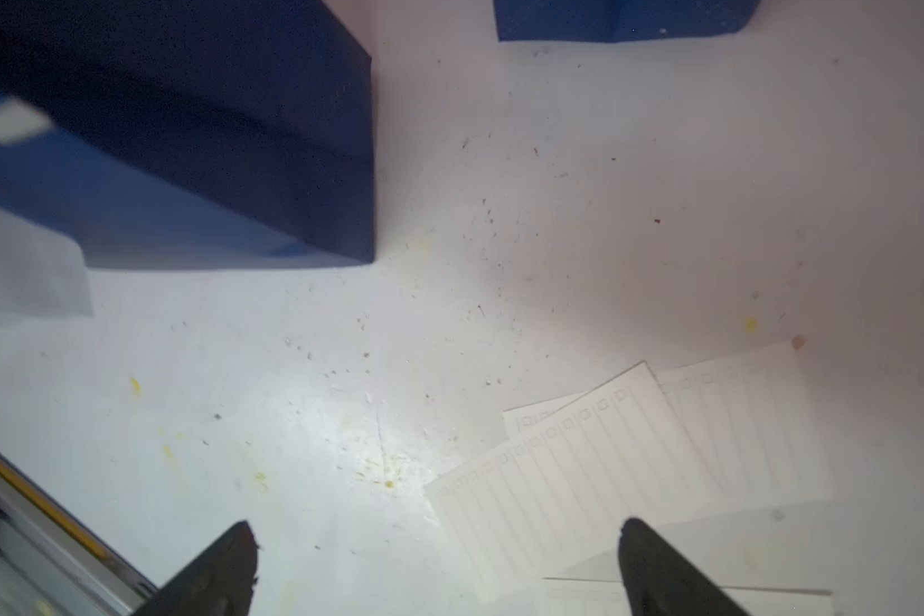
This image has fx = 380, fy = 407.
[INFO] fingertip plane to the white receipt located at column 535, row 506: 8.5 cm
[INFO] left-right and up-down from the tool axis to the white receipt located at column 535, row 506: 5.2 cm to the right and 9.0 cm down
